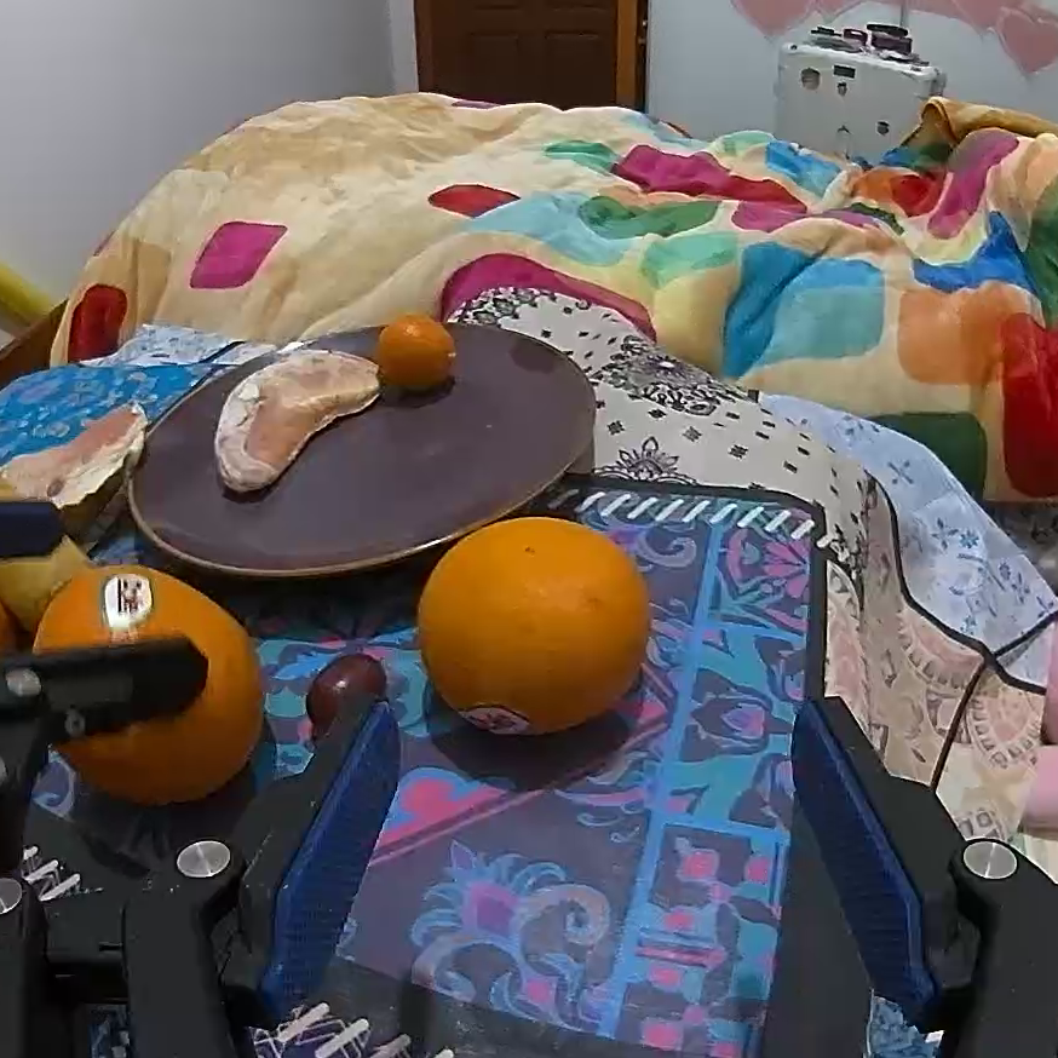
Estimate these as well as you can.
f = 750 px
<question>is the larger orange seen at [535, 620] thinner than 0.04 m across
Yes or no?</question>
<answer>No.</answer>
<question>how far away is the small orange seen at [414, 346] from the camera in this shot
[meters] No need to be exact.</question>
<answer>0.32 m.</answer>
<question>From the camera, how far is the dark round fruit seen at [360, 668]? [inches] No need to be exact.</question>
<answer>8 in.</answer>
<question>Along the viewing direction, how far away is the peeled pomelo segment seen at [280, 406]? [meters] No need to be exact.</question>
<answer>0.30 m.</answer>
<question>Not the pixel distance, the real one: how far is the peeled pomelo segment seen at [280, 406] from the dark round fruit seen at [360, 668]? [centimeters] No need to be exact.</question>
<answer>15 cm.</answer>
